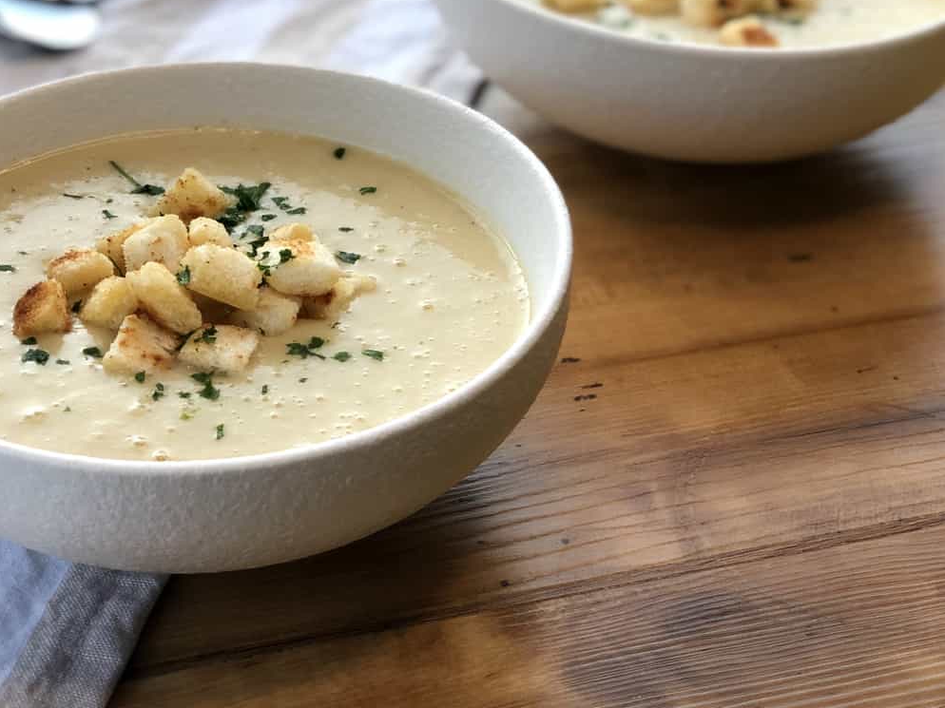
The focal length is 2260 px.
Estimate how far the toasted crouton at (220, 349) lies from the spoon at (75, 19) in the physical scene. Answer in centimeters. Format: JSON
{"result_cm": 23.3}

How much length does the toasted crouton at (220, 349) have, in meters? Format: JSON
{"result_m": 0.018}

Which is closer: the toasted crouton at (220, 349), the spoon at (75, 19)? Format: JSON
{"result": "toasted crouton"}

